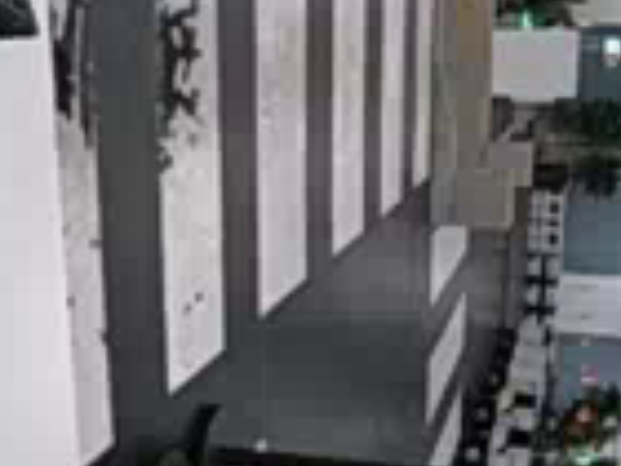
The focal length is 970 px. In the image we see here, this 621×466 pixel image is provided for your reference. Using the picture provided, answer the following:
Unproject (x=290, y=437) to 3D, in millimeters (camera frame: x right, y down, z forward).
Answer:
(-71, 807, 3777)

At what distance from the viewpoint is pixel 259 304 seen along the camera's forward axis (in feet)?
10.923

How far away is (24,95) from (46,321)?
148mm

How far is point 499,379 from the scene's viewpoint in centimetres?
1104.0

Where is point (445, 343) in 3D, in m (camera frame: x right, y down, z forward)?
(1.113, 0.908, 7.760)

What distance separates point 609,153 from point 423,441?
680.4 centimetres

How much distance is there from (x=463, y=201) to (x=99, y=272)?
15.698 feet

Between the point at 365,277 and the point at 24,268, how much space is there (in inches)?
169.72

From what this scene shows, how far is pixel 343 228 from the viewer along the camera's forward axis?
437.3cm

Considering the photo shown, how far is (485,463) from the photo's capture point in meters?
9.198

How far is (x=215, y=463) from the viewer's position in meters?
2.927

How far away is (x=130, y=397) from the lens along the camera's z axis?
244.0 centimetres

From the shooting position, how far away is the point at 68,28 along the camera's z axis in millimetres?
2075

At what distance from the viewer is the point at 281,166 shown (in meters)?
3.485

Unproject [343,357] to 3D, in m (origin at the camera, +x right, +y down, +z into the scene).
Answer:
(0.166, 0.590, 4.532)

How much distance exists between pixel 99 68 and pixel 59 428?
1.646 metres

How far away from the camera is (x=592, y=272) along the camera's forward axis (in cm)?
1270.0
